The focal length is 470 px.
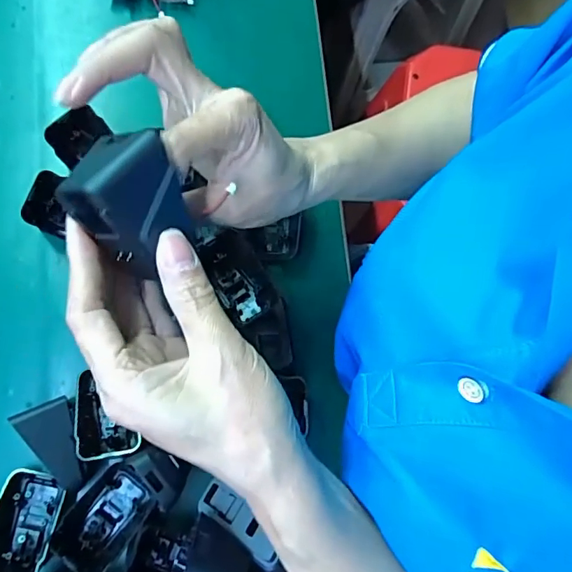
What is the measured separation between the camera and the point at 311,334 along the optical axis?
392mm

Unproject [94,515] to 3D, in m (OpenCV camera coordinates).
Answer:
(-0.139, 0.165, 0.314)

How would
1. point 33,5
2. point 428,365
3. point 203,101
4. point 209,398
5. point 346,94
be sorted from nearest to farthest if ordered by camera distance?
point 209,398 < point 428,365 < point 203,101 < point 33,5 < point 346,94

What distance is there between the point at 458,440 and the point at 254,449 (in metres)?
0.080

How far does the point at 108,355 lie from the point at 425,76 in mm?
717

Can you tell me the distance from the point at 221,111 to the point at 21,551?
0.311m

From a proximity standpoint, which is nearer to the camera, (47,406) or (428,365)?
(428,365)

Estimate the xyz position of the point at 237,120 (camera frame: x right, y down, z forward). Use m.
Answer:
(-0.025, -0.077, 0.223)

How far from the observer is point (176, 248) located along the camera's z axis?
20.0cm

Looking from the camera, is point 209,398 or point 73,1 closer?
point 209,398

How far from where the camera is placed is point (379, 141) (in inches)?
12.43

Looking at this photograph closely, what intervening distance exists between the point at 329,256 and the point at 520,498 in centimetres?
27.5

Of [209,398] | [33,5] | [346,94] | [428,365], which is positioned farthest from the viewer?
[346,94]

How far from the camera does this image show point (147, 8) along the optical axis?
425 mm

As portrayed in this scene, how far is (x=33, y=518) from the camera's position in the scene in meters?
0.311

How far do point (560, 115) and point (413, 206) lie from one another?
7.4cm

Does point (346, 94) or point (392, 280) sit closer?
point (392, 280)

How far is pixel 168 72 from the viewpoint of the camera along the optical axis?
8.46 inches

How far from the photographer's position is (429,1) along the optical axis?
1.269 m

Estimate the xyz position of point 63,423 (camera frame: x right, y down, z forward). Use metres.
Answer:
(-0.155, 0.096, 0.304)

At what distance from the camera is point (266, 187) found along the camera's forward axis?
253 mm

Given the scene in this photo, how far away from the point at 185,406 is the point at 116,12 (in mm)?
394

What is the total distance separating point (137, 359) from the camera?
0.191 m
